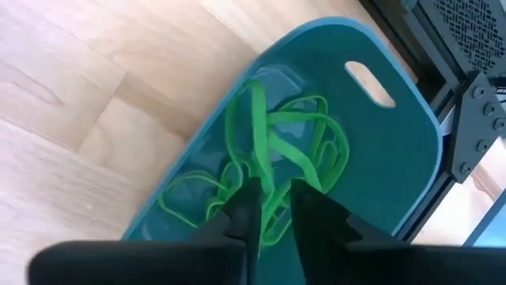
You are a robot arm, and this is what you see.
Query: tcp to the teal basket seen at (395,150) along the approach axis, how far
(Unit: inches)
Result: roughly 1.2 inches
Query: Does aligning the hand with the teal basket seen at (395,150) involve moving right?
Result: yes
